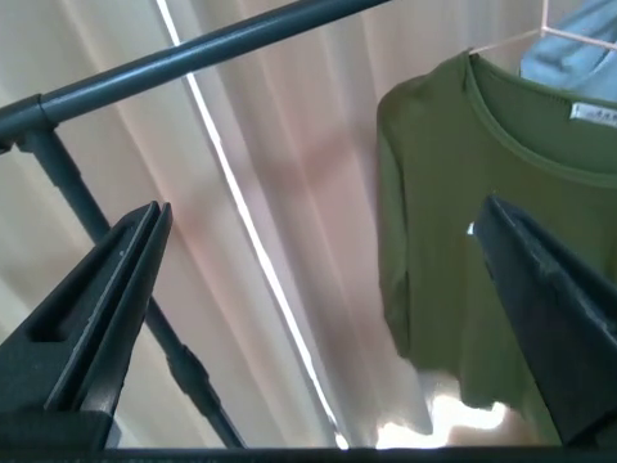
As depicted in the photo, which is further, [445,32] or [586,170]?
[445,32]

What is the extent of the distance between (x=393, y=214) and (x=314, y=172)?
6.40 inches

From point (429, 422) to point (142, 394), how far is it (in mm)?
754

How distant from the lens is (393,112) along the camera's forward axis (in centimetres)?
55.8

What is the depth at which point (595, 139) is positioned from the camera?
430 millimetres

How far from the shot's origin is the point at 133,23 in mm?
523

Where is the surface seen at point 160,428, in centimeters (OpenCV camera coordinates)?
(-36.2, 48.1, 99.9)

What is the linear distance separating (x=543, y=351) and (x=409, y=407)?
1095 millimetres

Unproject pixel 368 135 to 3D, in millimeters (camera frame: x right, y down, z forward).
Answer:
(100, -162, 712)

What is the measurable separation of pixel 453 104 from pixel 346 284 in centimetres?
46.2

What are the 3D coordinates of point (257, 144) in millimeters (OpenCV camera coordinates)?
(-83, -142, 681)

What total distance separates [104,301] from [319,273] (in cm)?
72.3

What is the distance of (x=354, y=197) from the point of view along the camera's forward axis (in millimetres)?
767

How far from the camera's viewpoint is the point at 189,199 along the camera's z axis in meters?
0.698

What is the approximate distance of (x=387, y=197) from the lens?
0.645m

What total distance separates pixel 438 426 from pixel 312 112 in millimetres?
924

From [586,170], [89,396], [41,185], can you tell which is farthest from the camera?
[41,185]

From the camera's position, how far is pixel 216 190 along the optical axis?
2.303ft

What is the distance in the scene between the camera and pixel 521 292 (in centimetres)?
14.8

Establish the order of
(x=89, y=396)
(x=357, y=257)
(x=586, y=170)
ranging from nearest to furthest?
(x=89, y=396) → (x=586, y=170) → (x=357, y=257)

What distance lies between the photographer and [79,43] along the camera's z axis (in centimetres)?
52.3

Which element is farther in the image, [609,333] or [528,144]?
[528,144]

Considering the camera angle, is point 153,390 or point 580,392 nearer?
point 580,392
